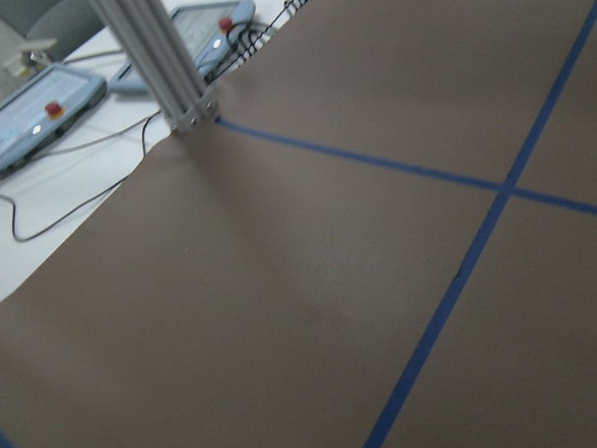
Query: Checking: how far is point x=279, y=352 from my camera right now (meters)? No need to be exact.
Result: It's 0.37 m away.
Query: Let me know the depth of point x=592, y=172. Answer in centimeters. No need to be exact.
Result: 40 cm.
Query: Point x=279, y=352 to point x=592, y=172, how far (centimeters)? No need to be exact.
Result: Approximately 30 cm.
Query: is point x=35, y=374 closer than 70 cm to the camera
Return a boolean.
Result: true
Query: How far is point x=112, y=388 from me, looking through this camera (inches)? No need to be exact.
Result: Point x=112, y=388 sits about 15 in away.
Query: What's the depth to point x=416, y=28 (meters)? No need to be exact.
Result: 0.61 m.
